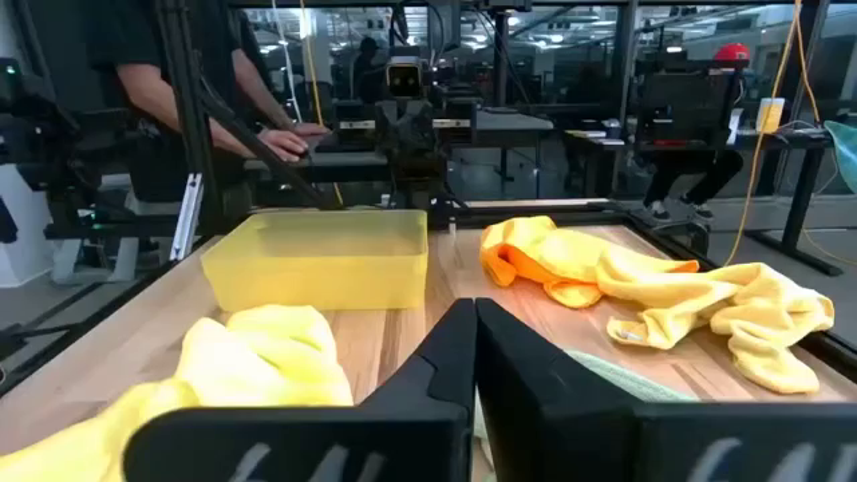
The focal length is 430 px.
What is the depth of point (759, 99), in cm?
289.5
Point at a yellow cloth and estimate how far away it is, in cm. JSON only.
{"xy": [757, 308], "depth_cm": 40.2}
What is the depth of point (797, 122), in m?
2.757
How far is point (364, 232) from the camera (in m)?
0.655
